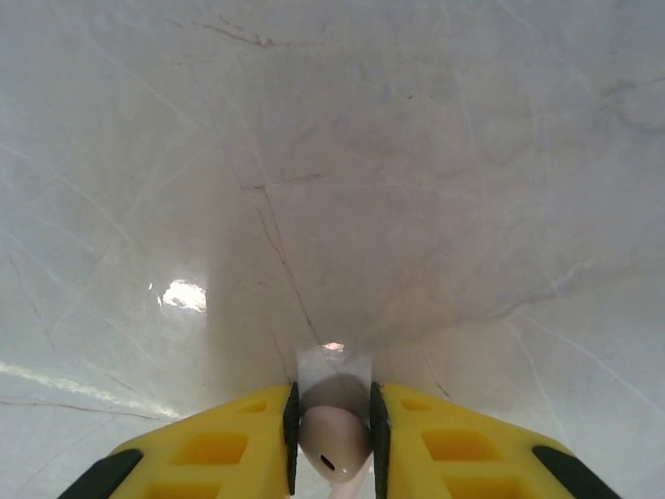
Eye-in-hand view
Depth to the pale pink earbud at (x=333, y=445), please. (in metres) Approx. 0.087 m
Length of the straight line joining pixel (x=310, y=416) and the pale pink earbud at (x=333, y=445), in metres? Approx. 0.008 m
distance from pixel (x=27, y=199) to pixel (x=259, y=285), in metres? Approx. 0.045 m
Depth estimate for pixel (x=310, y=416), please. (in metres) Approx. 0.091 m
